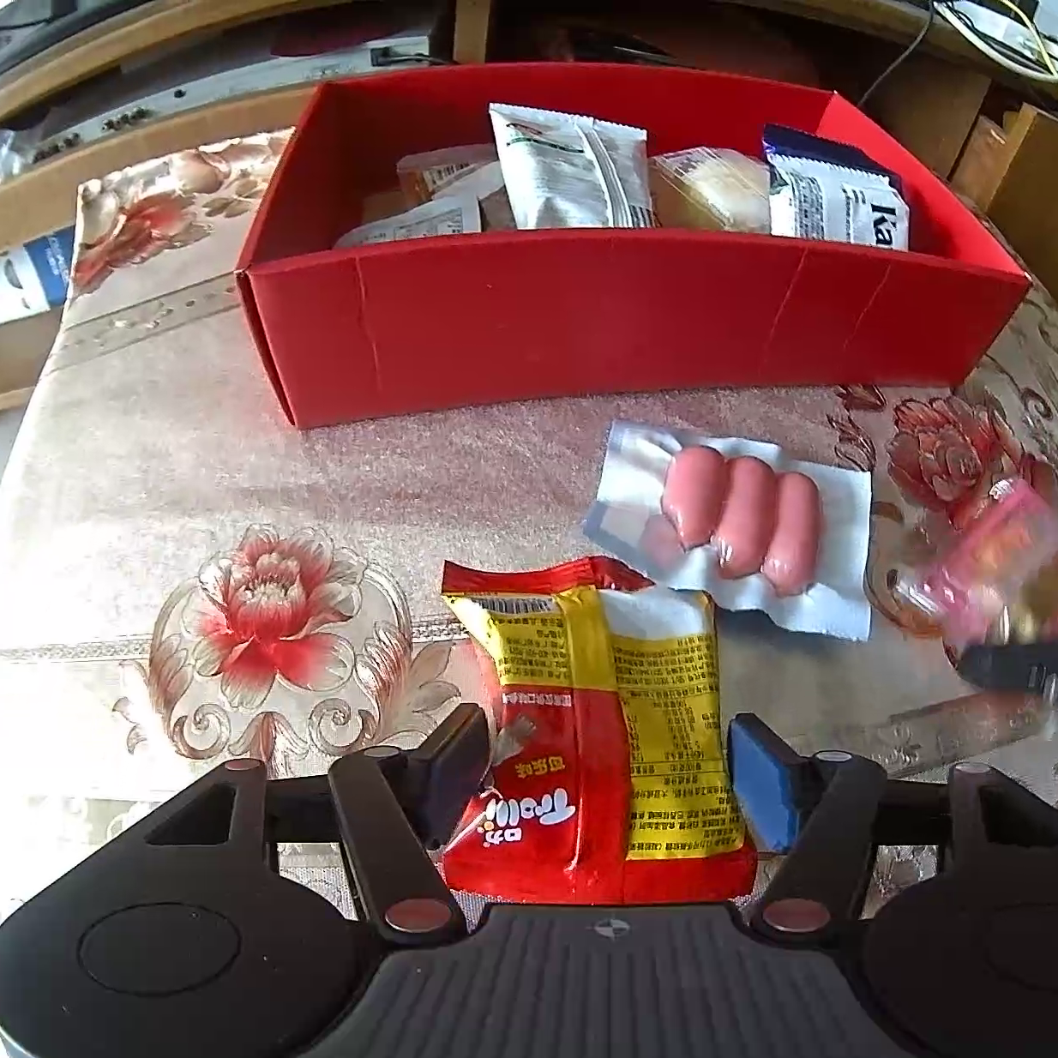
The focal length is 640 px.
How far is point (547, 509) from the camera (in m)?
0.195
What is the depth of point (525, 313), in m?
0.177
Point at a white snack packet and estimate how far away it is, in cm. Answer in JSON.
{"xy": [624, 520], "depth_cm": 18.7}
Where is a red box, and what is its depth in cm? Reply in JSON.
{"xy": [372, 330], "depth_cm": 16.8}
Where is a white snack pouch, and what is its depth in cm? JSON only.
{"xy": [815, 199], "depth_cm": 19.5}
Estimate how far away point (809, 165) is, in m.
0.199
